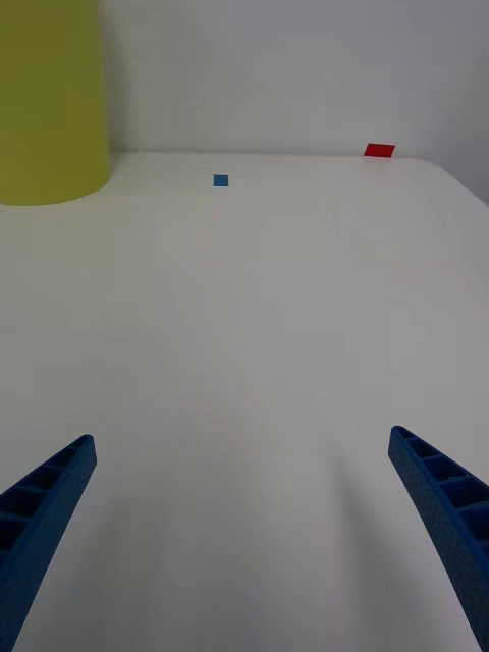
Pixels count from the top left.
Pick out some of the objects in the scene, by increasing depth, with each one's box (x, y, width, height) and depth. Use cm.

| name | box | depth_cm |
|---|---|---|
| yellow cylinder | [0, 0, 109, 205] | 39.9 |
| blue square | [214, 174, 15, 13] | 51.5 |
| red square | [364, 144, 31, 14] | 61.4 |

